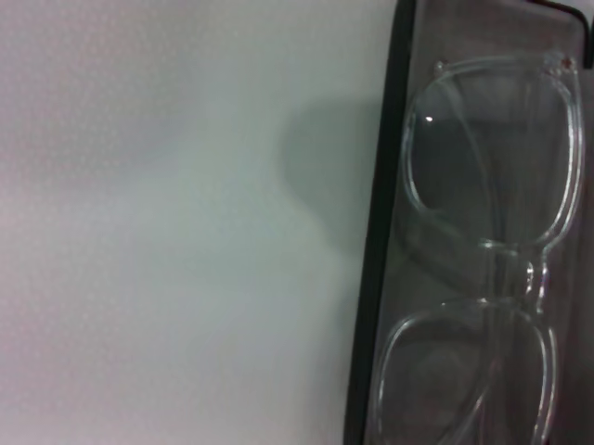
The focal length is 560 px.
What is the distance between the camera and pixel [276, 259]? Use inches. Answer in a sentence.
Along the camera's viewing axis, pixel [276, 259] is 7.1 in out.
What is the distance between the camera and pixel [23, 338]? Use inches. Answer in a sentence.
Along the camera's viewing axis, pixel [23, 338] is 6.4 in out.
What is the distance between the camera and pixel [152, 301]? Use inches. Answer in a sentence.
Along the camera's viewing axis, pixel [152, 301] is 6.7 in out.
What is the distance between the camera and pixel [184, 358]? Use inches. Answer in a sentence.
Along the camera's viewing axis, pixel [184, 358] is 6.9 in out.
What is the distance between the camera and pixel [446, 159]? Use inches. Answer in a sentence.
Along the camera's viewing axis, pixel [446, 159] is 7.3 in out.
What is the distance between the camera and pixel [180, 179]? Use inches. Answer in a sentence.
Along the camera's viewing axis, pixel [180, 179] is 6.6 in out.
